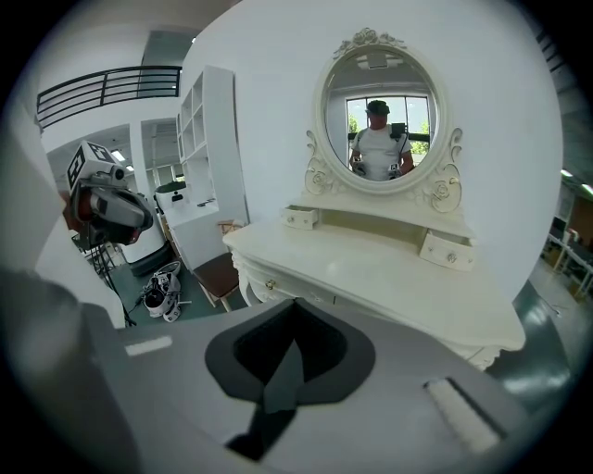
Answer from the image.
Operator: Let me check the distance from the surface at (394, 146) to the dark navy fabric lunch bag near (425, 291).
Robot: I can't tell, because I don't see any dark navy fabric lunch bag.
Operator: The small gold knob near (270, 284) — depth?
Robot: The depth is 435 mm.
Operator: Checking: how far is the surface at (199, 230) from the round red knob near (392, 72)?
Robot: I'd need a view that shows the round red knob, and this one doesn't.
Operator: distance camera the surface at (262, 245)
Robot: Approximately 473 mm.
